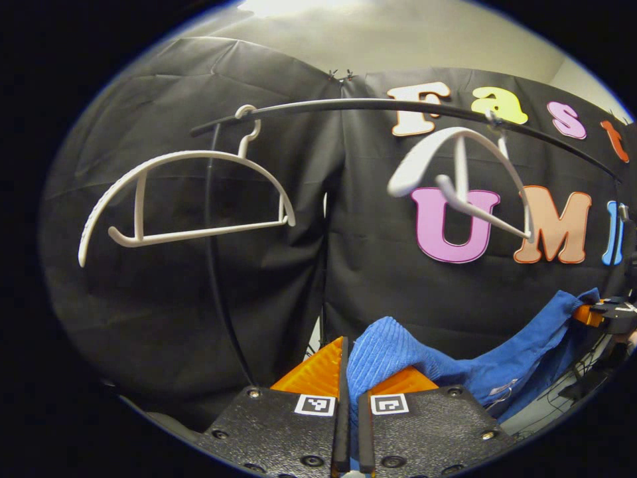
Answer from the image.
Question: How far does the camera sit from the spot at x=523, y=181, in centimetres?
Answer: 41.0 centimetres

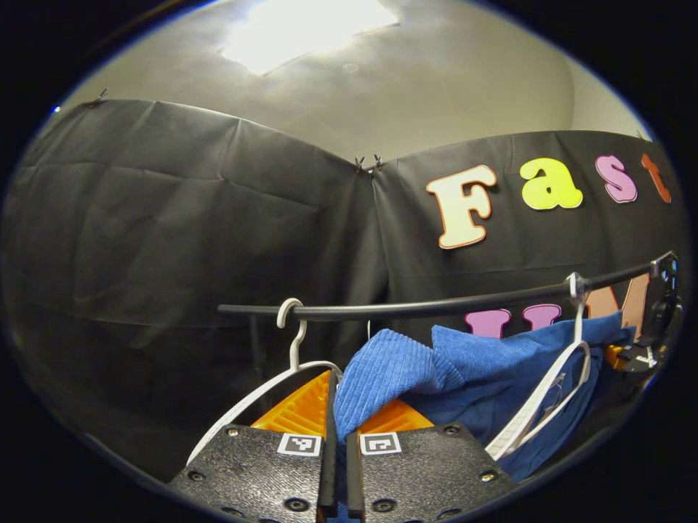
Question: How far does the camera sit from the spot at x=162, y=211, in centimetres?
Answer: 36.8 centimetres

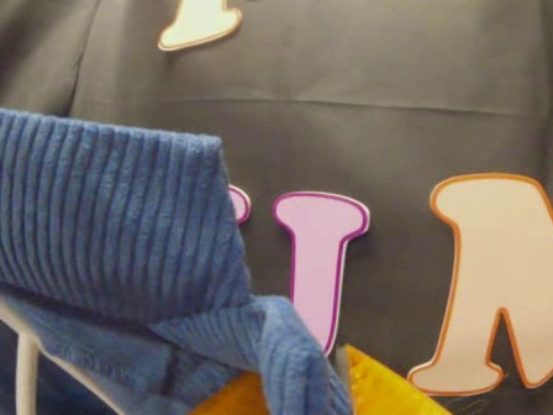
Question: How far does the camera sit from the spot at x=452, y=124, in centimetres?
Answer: 42.1 centimetres

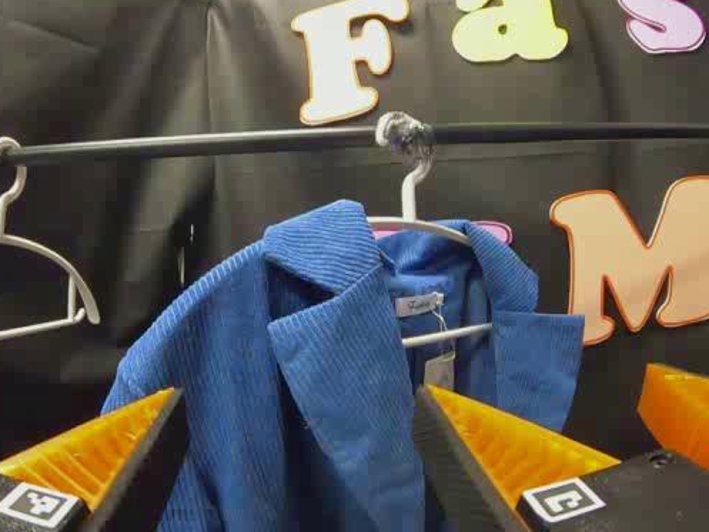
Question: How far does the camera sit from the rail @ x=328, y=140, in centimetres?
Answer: 30.7 centimetres

